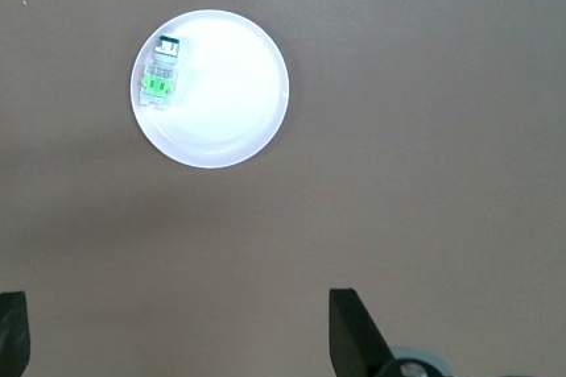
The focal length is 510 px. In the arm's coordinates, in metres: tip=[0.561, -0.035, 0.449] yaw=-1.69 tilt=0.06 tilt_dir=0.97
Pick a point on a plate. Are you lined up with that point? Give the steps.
Plate: at (219, 112)
Where the gripper would land: (218, 130)
Error right in the picture ≈ 0.000 m
Error up in the picture ≈ 0.021 m
Picture right, in the arm's axes = (cos(yaw), sin(yaw)) = (cos(-1.69), sin(-1.69)) = (-0.119, -0.993)
Picture up, in the arm's axes = (-sin(yaw), cos(yaw)) = (0.993, -0.119)
Move = error right × picture right + error up × picture up = 0.000 × (-0.119, -0.993) + 0.021 × (0.993, -0.119) = (0.021, -0.002) m
Target = tip + move = (0.561, -0.035) + (0.021, -0.002) = (0.582, -0.037) m
Distance to move = √(0.021² + (-0.002)²) = 0.021 m
Lined up (within 0.02 m)? 0.021 ≥ 0.02, so no
